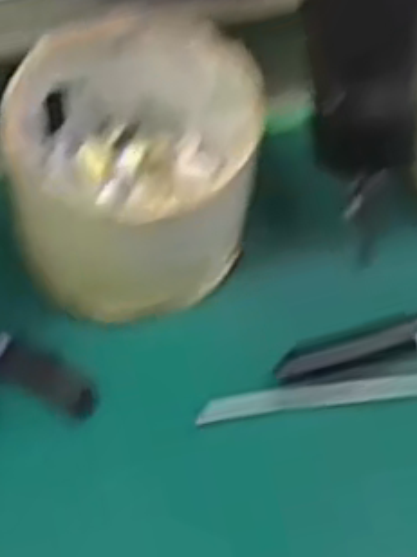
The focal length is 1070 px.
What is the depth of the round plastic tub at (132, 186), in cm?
35.7
